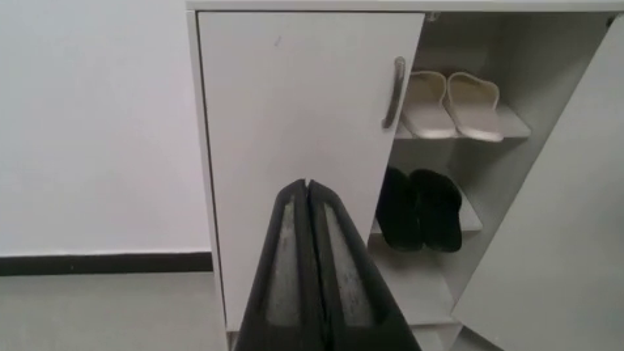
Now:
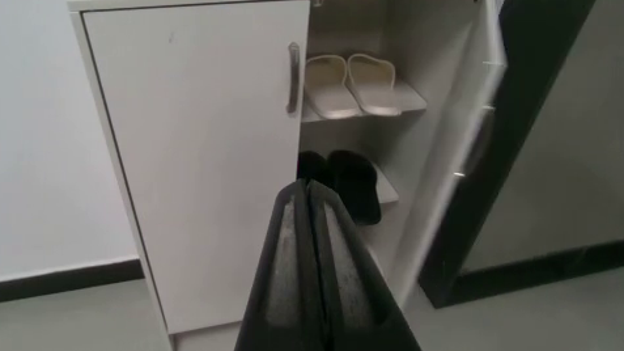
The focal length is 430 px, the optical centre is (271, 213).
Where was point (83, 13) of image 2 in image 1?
[198, 12]
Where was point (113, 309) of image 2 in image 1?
[176, 297]
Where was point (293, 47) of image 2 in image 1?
[399, 62]
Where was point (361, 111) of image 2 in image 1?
[457, 133]
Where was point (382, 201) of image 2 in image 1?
[464, 228]
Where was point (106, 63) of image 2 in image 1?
[213, 62]
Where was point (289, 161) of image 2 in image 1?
[376, 176]
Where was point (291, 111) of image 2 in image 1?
[386, 126]
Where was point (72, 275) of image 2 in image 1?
[143, 259]
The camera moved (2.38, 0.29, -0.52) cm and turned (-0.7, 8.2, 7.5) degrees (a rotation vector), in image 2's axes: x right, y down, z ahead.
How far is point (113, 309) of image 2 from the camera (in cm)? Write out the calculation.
Same point in image 1: (176, 297)
Lens distortion: small
Corrected for the turn = (176, 297) rotated by (0.7, -8.2, -7.5) degrees = (122, 311)
Disparity in x = 122 - 113 = 9 px, too small to triangulate
Estimated depth ~ 98.6 cm
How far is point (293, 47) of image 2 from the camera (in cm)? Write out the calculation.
Same point in image 1: (399, 62)
Lens distortion: small
Corrected for the turn = (399, 62) rotated by (0.7, -8.2, -7.5) degrees = (315, 49)
Disparity in x = 315 - 293 = 22 px
Pixels from centre = 315 - 271 = 44 px
Depth = (focal length * move right - pixels from centre * move ahead) / disparity = (430 * 2.38 - 44 * (-0.52)) / 22 = (1023.4 - (-22.88)) / 22 = 1046.28 / 22 = 47.6 cm
